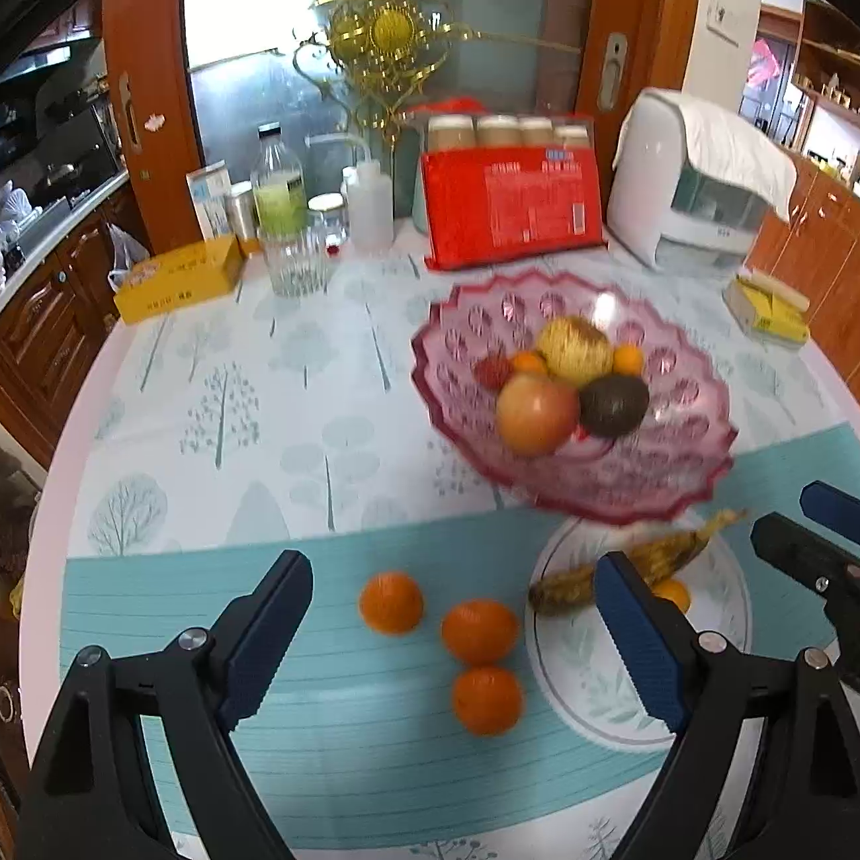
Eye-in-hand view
Q1. If the gripper fingers can only open to 30 mm, is the apple too wide to fit between them? (Y/N)
A1. Y.

Q2. The apple won't move. To reach it, does the white plate at (584, 682) go up or down in the image?
A2. Up.

Q3. Should the white plate at (584, 682) go left or right if it is to be horizontally centred in this photo?
A3. Left.

